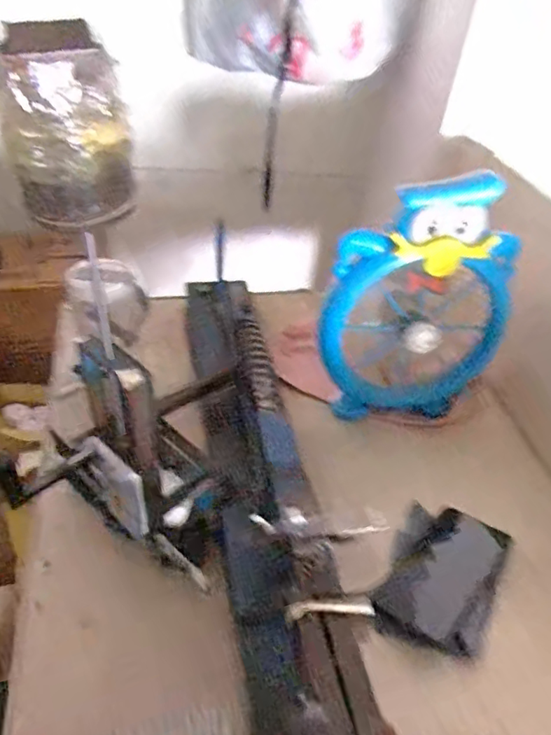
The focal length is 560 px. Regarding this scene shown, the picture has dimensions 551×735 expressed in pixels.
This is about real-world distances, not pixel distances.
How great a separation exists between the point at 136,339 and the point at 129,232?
661mm

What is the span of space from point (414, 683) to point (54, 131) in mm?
512

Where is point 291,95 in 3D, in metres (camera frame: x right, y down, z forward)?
(0.027, -0.455, 0.951)

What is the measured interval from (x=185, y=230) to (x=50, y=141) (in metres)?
1.125

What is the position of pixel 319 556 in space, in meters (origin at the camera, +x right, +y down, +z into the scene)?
(0.033, 0.142, 0.415)

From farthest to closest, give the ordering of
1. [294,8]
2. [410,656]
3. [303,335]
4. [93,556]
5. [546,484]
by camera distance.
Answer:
[303,335] → [294,8] → [546,484] → [93,556] → [410,656]

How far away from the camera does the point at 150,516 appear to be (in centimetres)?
48.9

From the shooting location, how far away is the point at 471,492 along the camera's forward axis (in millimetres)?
683

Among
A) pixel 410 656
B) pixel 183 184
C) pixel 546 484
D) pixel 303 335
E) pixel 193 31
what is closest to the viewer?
pixel 410 656

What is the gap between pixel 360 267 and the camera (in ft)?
2.109

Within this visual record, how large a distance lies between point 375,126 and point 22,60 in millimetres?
1103

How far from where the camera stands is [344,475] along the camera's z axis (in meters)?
0.732

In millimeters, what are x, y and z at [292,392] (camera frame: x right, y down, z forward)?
(23, 35, 775)

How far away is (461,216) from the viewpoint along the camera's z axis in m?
0.600

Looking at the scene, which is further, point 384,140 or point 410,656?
point 384,140

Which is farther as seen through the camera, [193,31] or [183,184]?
[183,184]

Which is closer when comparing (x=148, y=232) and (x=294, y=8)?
(x=294, y=8)

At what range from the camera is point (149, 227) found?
135.3 centimetres

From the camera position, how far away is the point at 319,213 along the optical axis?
1.434 metres

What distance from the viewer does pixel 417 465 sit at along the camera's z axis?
72.2 centimetres

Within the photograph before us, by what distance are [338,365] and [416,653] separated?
336mm

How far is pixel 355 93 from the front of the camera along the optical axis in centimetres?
109.4

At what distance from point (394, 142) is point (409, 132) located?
0.123 ft
